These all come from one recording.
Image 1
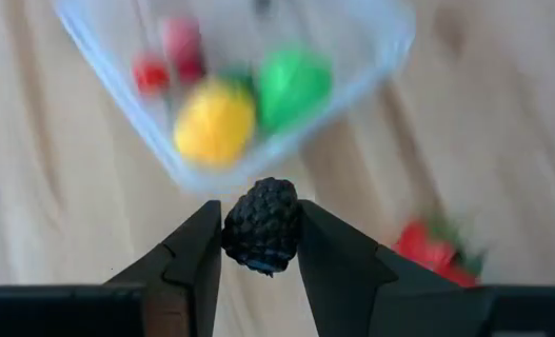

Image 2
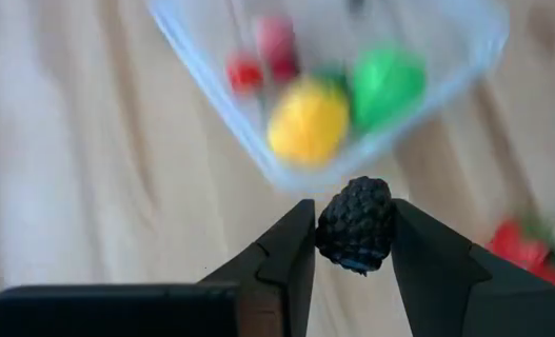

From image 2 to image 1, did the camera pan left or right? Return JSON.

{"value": "right"}

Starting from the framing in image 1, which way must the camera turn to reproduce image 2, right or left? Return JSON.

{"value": "left"}

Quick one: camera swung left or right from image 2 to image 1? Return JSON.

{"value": "right"}

